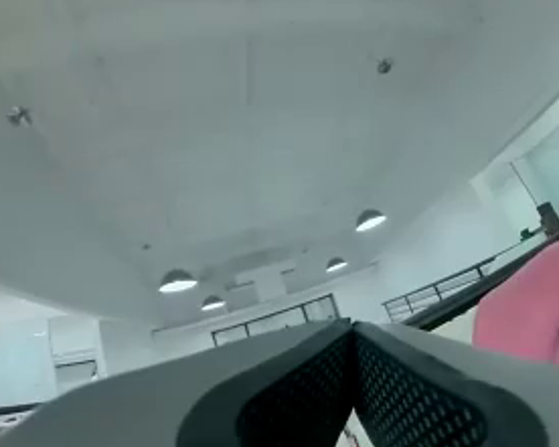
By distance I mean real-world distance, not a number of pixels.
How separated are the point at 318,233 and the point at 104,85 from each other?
5.031 meters

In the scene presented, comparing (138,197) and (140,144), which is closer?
(140,144)

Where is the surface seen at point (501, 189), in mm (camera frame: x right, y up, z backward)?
(3954, 509, -4547)

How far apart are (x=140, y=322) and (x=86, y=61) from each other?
5.403 metres

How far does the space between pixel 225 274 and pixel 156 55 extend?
17.382 ft

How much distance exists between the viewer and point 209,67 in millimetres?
2697

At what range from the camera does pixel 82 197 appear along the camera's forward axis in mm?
3905

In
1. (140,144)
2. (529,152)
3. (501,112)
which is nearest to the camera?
(501,112)

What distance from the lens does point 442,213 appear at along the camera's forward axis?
15.973 ft

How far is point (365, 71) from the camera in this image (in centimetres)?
310.1

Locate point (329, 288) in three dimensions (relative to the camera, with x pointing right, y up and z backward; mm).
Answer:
(1142, -1570, -7317)

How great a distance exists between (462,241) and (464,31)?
3.378 metres

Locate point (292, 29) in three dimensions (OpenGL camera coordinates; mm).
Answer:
(48, 1755, -2455)

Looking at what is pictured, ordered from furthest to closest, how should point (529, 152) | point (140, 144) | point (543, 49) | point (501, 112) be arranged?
point (529, 152) → point (140, 144) → point (501, 112) → point (543, 49)

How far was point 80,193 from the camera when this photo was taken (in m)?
3.828

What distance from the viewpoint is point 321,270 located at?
717.1 centimetres

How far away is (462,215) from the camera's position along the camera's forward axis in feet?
14.412

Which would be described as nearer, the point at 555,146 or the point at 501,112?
the point at 501,112

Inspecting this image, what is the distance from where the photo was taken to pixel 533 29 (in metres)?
1.919

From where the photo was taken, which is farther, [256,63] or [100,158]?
[100,158]

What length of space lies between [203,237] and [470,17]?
533.6cm

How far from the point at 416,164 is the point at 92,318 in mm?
5899

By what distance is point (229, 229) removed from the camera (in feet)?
18.521
